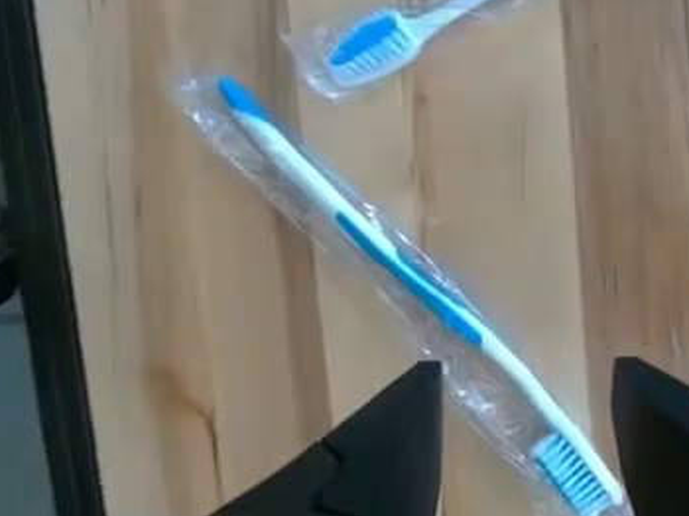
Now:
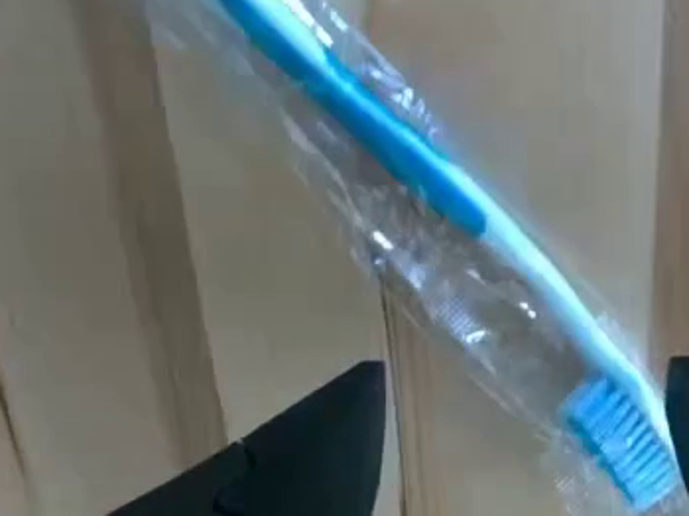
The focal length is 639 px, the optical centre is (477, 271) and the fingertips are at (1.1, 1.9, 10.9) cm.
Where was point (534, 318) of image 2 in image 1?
[515, 397]
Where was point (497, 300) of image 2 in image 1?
[493, 385]
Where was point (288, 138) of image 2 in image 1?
[377, 296]
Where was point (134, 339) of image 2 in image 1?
[289, 411]
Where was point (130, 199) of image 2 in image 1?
[295, 330]
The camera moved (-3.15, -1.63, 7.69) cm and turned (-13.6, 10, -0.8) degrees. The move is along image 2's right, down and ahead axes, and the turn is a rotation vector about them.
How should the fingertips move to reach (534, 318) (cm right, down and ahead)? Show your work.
In image 1: (515, 397)
Lens distortion: small
Corrected for the turn = (515, 397) rotated by (13.6, -10, 0.8) degrees = (402, 243)
Disparity in x = 402 - 534 = -132 px
Pixels from centre = 402 - 477 = -75 px
Depth = (focal length × move right - pixels from centre × move ahead) / disparity = (639 × (-3.15) - (-75) × 7.69) / (-132) = (-2012.85 - (-576.75)) / (-132) = -1436.1 / (-132) = 10.9 cm
Right of the camera = (x - centre x) × depth / focal length = (534 - 477) × 10.9 / 639 = 1.0 cm
Down from the camera = (y - centre y) × depth / focal length = (318 - 271) × 10.9 / 639 = 0.8 cm
From the fingertips = (right, down, depth) - fingertips = (1.0, 0.8, 10.9) - (1.1, 1.9, 10.9) = (-0.1, -1.1, 0.0) cm
Between the fingers? maybe
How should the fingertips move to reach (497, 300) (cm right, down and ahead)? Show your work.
In image 1: (493, 385)
Lens distortion: small
Corrected for the turn = (493, 385) rotated by (13.6, -10, 0.8) degrees = (380, 232)
Disparity in x = 380 - 497 = -117 px
Pixels from centre = 380 - 477 = -97 px
Depth = (focal length × move right - pixels from centre × move ahead) / disparity = (639 × (-3.15) - (-97) × 7.69) / (-117) = (-2012.85 - (-745.93)) / (-117) = -1266.92 / (-117) = 10.8 cm
Right of the camera = (x - centre x) × depth / focal length = (497 - 477) × 10.8 / 639 = 0.3 cm
Down from the camera = (y - centre y) × depth / focal length = (300 - 271) × 10.8 / 639 = 0.5 cm
From the fingertips = (right, down, depth) - fingertips = (0.3, 0.5, 10.8) - (1.1, 1.9, 10.9) = (-0.8, -1.4, -0.1) cm
Between the fingers? maybe
